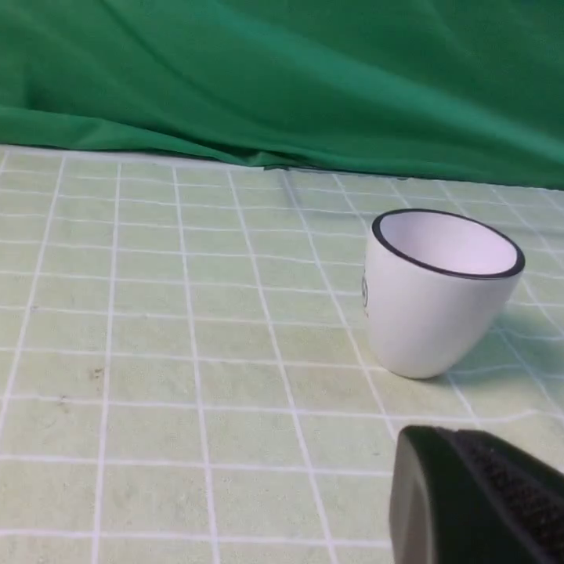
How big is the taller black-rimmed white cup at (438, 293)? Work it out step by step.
Actual span ≈ 9.2 cm
Opposite edges: (425, 377), (452, 214)
Span in pixels = √((452 − 425)² + (377 − 214)²) = 165 px
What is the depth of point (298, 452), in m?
0.328
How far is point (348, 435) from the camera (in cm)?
34.2
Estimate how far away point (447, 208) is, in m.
0.585
